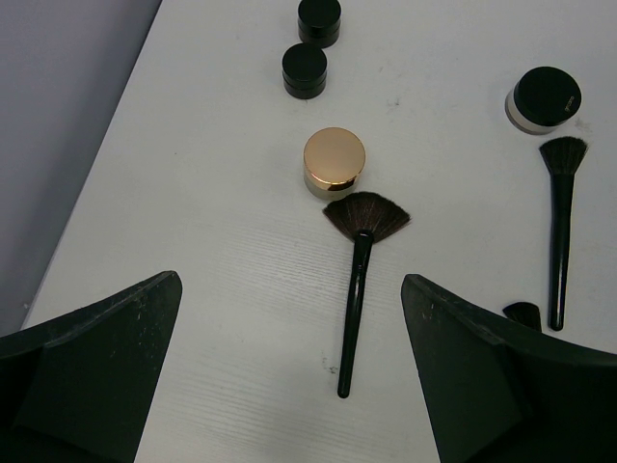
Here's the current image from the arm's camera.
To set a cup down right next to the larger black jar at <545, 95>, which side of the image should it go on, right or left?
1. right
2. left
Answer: 1
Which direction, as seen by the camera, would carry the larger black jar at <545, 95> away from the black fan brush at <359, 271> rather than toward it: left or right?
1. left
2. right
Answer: 2
